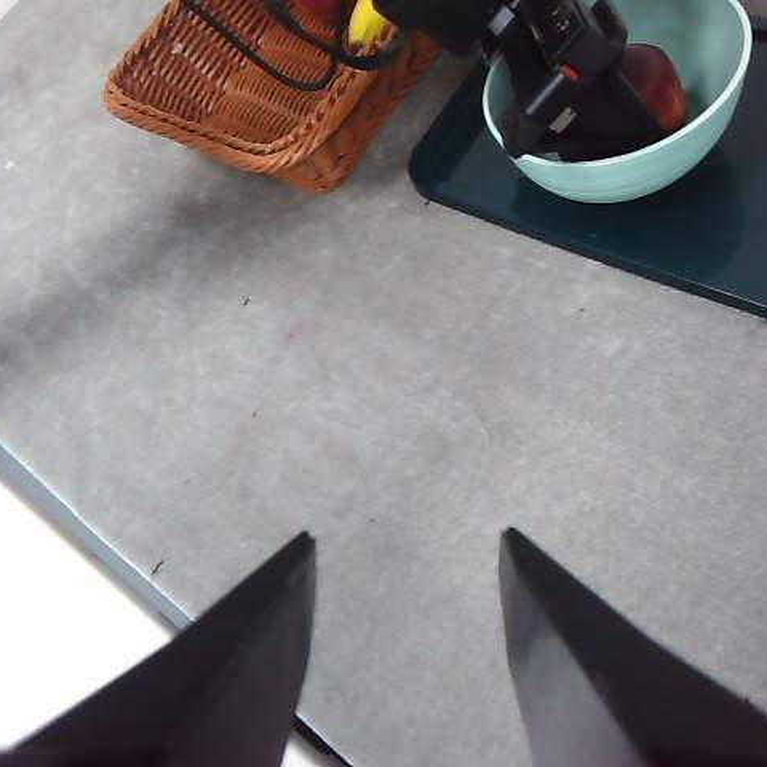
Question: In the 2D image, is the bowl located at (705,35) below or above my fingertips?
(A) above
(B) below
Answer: A

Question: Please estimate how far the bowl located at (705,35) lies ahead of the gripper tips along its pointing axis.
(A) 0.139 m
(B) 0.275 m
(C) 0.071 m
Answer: B

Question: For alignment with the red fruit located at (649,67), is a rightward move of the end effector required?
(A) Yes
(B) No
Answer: A

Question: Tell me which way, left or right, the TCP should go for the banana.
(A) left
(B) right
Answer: A

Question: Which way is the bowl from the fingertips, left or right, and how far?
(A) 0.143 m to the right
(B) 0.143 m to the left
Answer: A

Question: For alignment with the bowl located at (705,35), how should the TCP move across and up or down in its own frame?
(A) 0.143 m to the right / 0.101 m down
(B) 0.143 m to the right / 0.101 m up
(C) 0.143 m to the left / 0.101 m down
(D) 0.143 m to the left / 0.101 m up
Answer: B

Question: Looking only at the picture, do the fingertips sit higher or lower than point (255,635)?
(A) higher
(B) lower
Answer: A

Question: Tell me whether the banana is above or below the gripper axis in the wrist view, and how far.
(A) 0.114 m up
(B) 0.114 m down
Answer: A

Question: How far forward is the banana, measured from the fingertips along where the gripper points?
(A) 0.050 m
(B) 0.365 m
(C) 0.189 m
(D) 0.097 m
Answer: B

